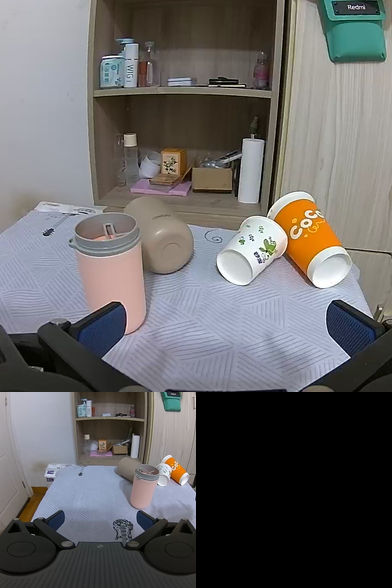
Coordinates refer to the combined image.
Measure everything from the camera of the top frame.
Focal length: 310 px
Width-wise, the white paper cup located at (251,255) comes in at 58mm.
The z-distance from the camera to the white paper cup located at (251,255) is 371mm.
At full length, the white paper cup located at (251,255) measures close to 98mm.
